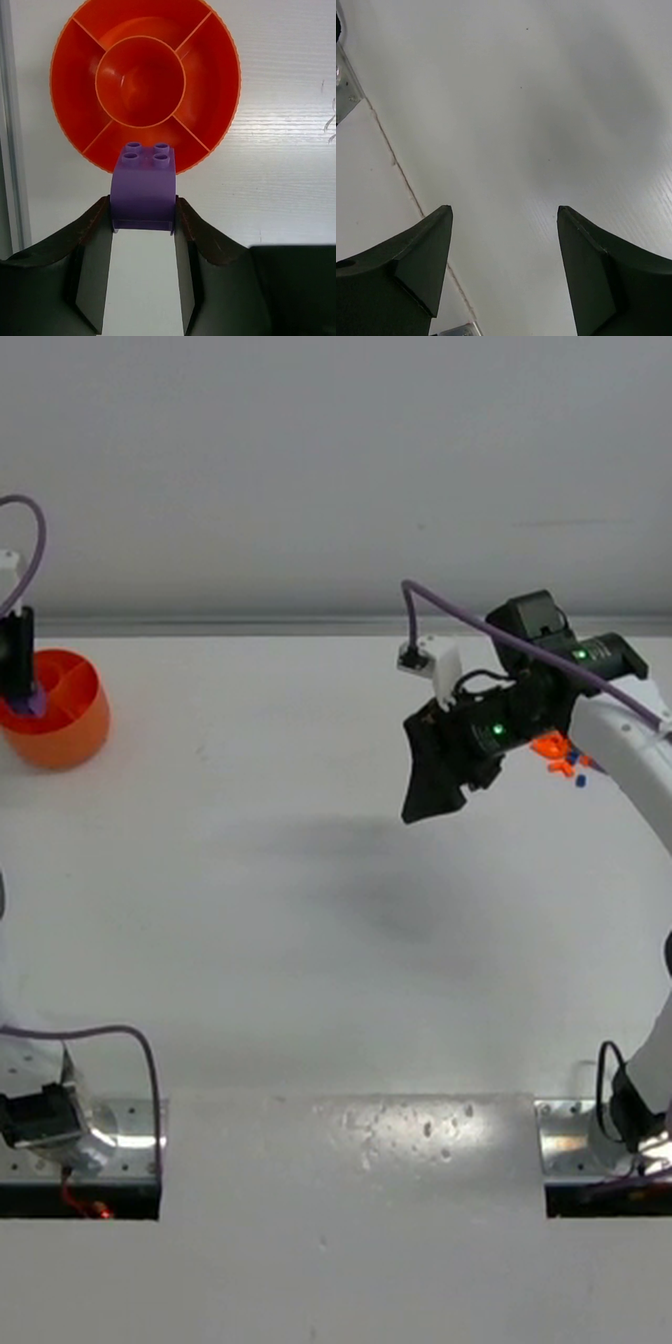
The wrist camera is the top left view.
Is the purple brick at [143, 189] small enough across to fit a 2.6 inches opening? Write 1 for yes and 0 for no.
1
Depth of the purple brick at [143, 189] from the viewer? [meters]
0.140 meters.
